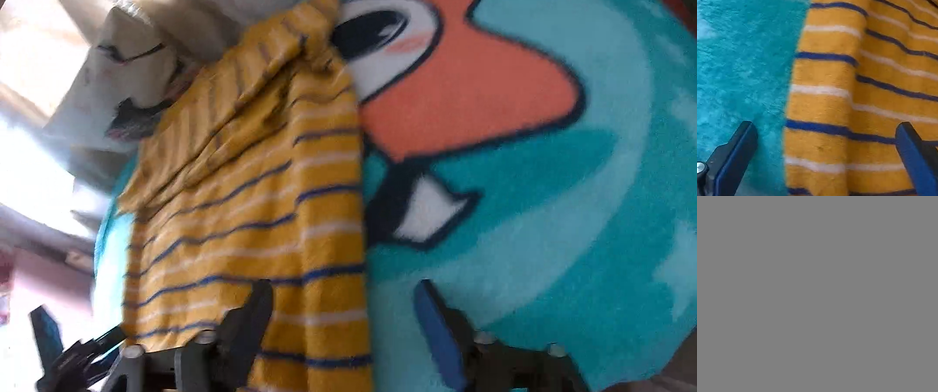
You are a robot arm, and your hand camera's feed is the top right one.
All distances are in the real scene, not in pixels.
[INFO] Euclidean point (707,68)–point (825,93): 74 millimeters
[INFO] lens-to-point (714,190) distance: 68 millimeters
[INFO] camera-to-point (734,41) distance: 125 millimeters
[INFO] camera range to point (707,68): 116 millimeters
[INFO] dist point (734,41) to point (740,123): 53 millimeters
